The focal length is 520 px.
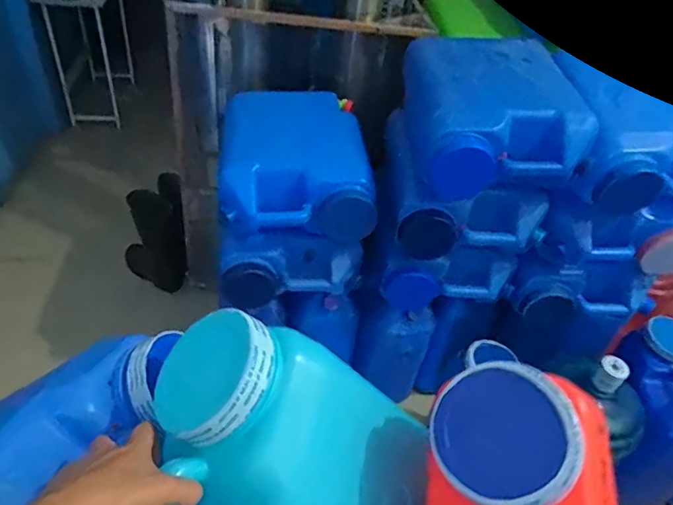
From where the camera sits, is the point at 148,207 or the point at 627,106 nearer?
the point at 627,106

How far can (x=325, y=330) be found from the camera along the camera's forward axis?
130.5cm

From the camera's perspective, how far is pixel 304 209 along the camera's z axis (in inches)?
41.27

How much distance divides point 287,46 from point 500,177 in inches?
29.76

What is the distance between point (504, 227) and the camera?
1.091 m

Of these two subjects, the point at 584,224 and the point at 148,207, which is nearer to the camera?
the point at 584,224

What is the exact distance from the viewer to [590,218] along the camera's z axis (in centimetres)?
108.1

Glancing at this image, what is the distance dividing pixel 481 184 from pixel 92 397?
752 mm

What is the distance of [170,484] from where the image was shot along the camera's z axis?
395mm

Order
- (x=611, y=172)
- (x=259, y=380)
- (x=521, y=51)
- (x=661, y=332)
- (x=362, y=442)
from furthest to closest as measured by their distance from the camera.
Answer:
1. (x=661, y=332)
2. (x=521, y=51)
3. (x=611, y=172)
4. (x=362, y=442)
5. (x=259, y=380)

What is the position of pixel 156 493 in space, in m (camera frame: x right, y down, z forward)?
(-0.133, 0.178, 0.384)

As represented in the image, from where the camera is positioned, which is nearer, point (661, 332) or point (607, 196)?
point (607, 196)

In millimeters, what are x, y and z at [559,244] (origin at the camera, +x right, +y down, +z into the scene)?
(484, -16, 1124)

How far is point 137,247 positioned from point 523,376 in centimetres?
158.9

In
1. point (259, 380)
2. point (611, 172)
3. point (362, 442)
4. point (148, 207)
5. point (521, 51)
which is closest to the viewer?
point (259, 380)

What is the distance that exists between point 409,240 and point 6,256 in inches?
57.04

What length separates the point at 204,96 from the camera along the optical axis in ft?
4.741

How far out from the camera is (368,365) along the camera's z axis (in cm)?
134.8

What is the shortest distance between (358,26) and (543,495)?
1.172m

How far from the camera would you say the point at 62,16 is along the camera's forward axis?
8.067ft

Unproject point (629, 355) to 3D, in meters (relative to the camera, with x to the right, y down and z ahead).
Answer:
(0.733, 0.259, 1.298)

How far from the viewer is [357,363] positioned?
4.459ft

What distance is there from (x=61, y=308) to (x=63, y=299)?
26mm
